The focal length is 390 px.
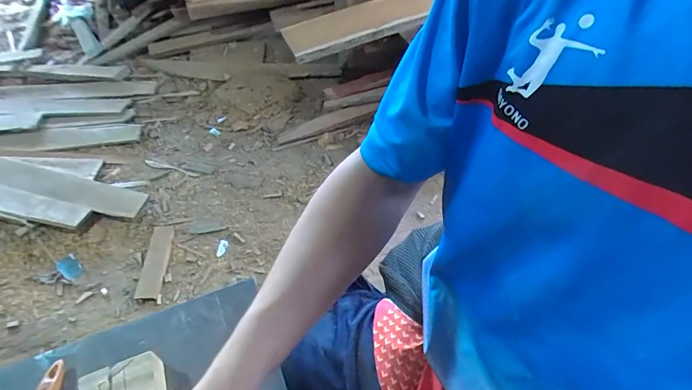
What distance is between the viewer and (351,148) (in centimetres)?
181.8

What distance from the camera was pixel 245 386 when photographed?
10.96 inches

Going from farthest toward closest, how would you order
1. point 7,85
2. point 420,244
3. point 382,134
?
point 7,85
point 420,244
point 382,134

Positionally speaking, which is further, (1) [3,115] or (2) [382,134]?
(1) [3,115]

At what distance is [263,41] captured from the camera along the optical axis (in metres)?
2.208

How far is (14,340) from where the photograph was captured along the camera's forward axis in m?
1.236

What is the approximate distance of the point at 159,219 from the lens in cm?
152.6

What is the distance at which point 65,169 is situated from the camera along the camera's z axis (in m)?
1.665

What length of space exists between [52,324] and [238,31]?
1.700m

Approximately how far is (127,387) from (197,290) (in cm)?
100.8

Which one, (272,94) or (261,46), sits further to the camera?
(261,46)

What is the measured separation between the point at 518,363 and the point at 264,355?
0.203 metres

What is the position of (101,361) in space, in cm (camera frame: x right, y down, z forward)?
(-27.7, 18.9, 43.8)

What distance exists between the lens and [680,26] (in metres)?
0.159

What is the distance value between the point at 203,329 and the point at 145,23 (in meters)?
2.339

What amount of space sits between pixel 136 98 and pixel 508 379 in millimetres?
2265

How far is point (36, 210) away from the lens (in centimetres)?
146.2

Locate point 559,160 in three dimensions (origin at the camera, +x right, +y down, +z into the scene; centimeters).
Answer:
(11.9, -1.9, 21.6)

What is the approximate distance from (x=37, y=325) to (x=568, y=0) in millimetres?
1638

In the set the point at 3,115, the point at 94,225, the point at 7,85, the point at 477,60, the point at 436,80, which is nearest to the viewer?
the point at 477,60

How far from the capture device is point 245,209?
1582 millimetres

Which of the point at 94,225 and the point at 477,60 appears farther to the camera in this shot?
the point at 94,225

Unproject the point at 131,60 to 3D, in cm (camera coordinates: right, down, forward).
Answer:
(-123.9, -77.5, 223.7)
